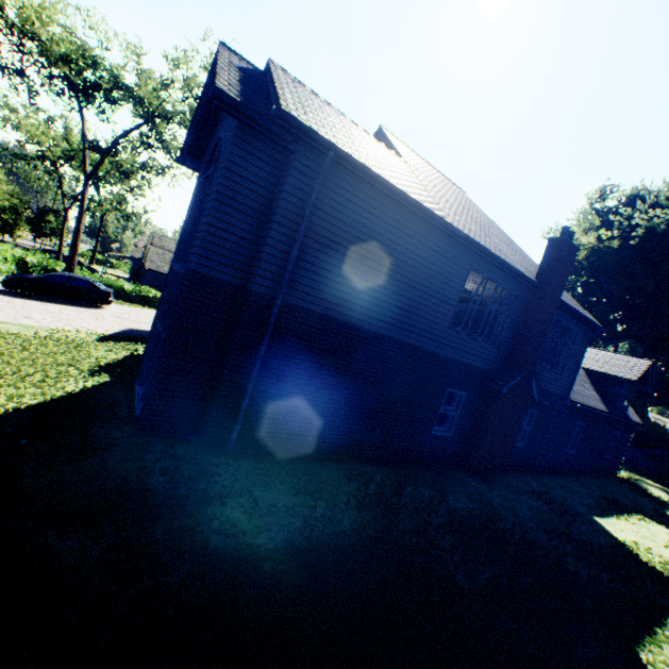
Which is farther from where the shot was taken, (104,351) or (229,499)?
(104,351)

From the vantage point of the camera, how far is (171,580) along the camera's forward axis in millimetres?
4267

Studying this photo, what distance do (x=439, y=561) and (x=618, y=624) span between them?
325 cm

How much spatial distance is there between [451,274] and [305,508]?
24.3 feet

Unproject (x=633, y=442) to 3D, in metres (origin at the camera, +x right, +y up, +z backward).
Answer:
(25.92, -9.39, -29.52)

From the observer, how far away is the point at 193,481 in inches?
231

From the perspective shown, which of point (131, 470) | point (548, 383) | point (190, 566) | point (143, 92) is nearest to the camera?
point (190, 566)

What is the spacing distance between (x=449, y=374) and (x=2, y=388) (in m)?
11.7

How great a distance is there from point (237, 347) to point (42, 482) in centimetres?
372

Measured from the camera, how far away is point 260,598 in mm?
4389

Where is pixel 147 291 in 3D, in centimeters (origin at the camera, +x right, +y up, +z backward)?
(-1726, 394, -3139)

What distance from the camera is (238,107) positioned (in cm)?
613

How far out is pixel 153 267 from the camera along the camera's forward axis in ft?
112

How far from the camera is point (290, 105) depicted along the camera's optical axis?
6965 millimetres

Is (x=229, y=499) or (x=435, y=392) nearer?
(x=229, y=499)

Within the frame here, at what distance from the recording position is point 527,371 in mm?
12155

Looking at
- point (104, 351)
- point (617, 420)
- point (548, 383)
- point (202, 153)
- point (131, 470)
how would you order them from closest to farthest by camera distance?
1. point (131, 470)
2. point (202, 153)
3. point (104, 351)
4. point (548, 383)
5. point (617, 420)

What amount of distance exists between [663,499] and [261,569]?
23.4 metres

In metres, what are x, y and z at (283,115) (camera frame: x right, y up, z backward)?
(-0.95, 4.08, -6.34)

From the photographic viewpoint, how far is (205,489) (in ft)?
18.7

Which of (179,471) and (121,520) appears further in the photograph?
(179,471)

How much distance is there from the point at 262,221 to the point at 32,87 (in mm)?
23759

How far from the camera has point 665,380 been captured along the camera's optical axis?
49.3 m
